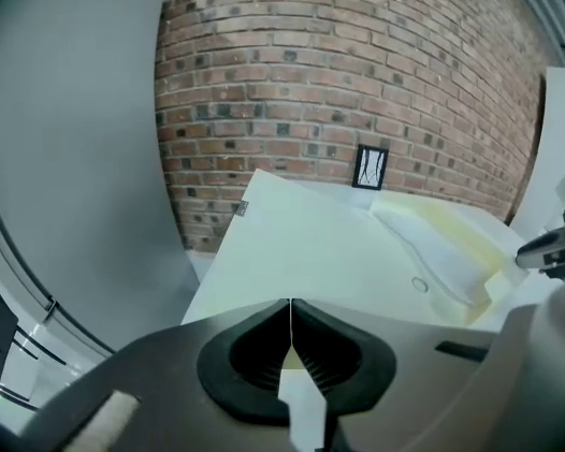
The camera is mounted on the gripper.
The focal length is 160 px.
the point at column 188, row 108 camera distance ... 44 centimetres
the point at column 287, row 168 camera distance ... 55 centimetres
the point at column 211, row 245 camera distance ... 75 centimetres
the point at column 175, row 241 camera distance ... 61 centimetres
the point at column 232, row 131 camera distance ... 49 centimetres
the point at column 205, row 150 camera distance ... 52 centimetres
the point at column 150, row 301 depth ... 45 centimetres
Distance (the point at column 188, row 108, the point at column 150, row 301) ... 67 centimetres
